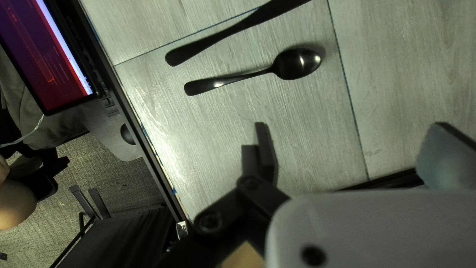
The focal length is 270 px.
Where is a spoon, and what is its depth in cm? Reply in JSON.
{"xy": [296, 62], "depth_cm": 36.3}
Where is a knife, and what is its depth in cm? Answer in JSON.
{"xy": [176, 58], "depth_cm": 37.8}
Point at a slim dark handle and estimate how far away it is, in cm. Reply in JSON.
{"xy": [197, 86], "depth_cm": 39.1}
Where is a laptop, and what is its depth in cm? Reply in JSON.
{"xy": [48, 43], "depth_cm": 38.4}
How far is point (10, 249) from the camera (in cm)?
176.2
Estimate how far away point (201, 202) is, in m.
0.461
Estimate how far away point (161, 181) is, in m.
0.452
